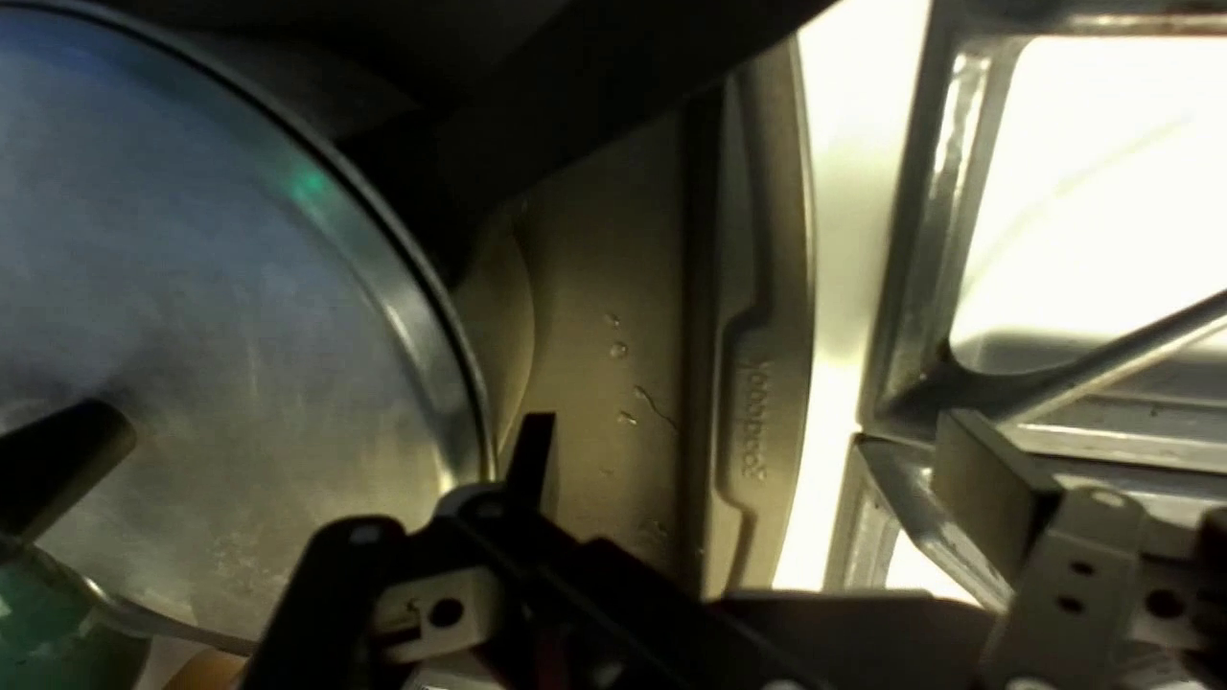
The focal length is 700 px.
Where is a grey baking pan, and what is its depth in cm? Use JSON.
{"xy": [613, 384], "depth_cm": 21.3}
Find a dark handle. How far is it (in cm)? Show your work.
Pixel: (67, 460)
Edge pixels: (19, 429), (81, 497)
Size in the image = sqrt((81 - 19)**2 + (497 - 429)**2) = 92 px
Real size ~ 1.7 cm
Depth = focal length * real size / size in the image = 700 * 1.7 / 92 = 12.9 cm
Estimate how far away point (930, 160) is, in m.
0.169
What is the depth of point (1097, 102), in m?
0.167
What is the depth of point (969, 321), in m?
0.196
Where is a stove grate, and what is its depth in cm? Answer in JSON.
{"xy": [921, 287], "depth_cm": 18.4}
